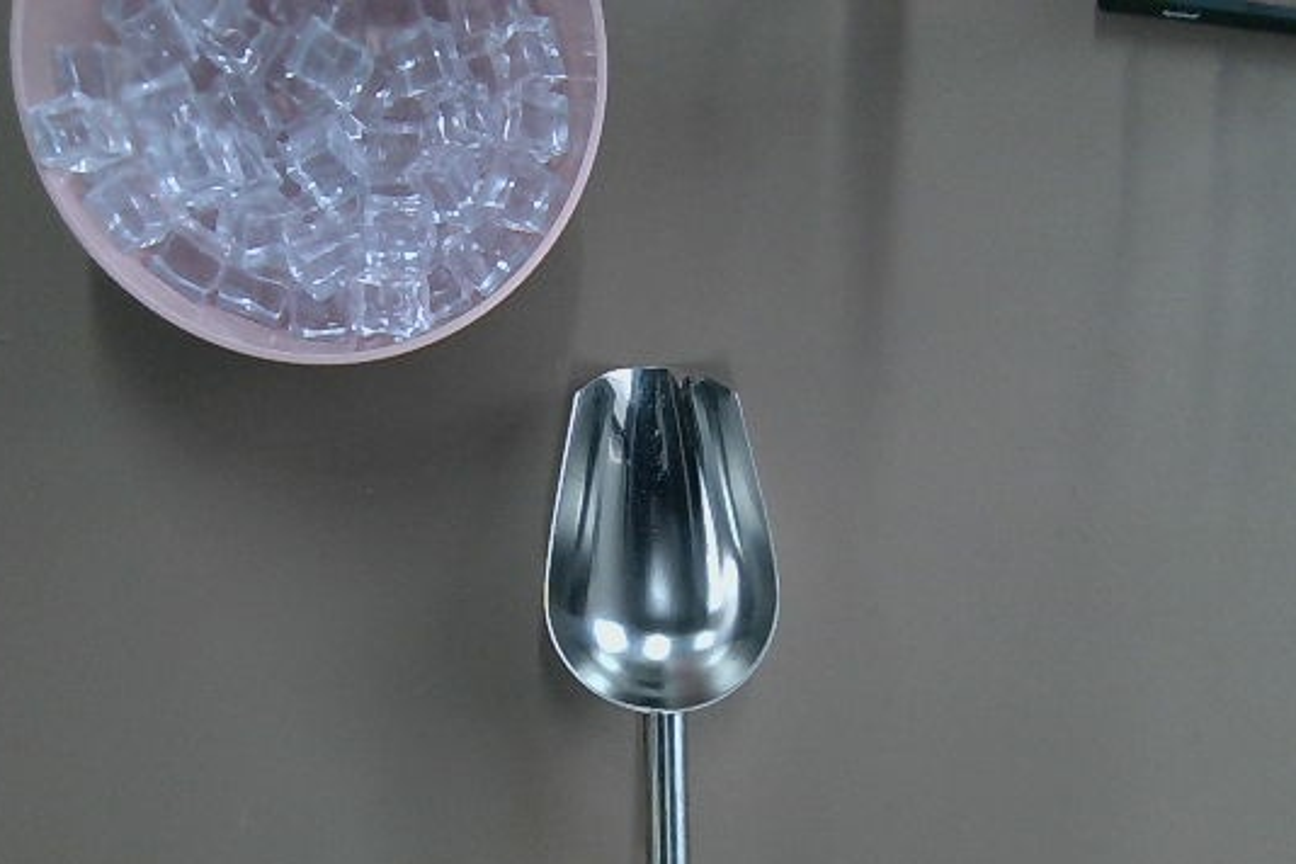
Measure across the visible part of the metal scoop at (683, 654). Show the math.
Actual size ≈ 8.7 cm
Edge pixels: (551, 640), (758, 663)
Size in pixels = sqrt((758 - 551)^2 + (663 - 640)^2) = 208 px
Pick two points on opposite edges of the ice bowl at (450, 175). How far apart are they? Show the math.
Actual size ≈ 18.3 cm
Edge pixels: (42, 182), (586, 182)
Size in pixels = 586 - 42 = 544 px
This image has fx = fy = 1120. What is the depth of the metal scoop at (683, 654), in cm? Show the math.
Depth = focal length * actual size / size in pixels = 1120 * 8.7 / 208 = 46.8 cm
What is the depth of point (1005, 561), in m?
0.508
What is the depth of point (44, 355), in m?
0.476
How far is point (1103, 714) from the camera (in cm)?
52.0
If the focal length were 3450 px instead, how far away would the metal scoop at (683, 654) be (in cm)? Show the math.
Depth = focal length * actual size / size in pixels = 3450 * 8.7 / 208 = 144.3 cm
